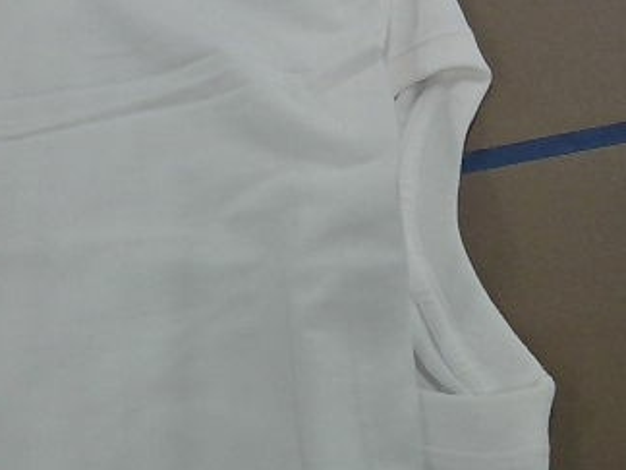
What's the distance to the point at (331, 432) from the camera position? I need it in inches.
I'd estimate 13.0 in.
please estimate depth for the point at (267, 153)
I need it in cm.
Around 40.0 cm.
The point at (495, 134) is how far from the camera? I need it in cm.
Around 37.6 cm.
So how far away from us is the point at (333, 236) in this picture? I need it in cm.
36.4 cm, roughly.
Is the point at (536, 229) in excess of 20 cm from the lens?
yes
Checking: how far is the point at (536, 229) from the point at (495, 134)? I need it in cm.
Around 4.9 cm, point to point.
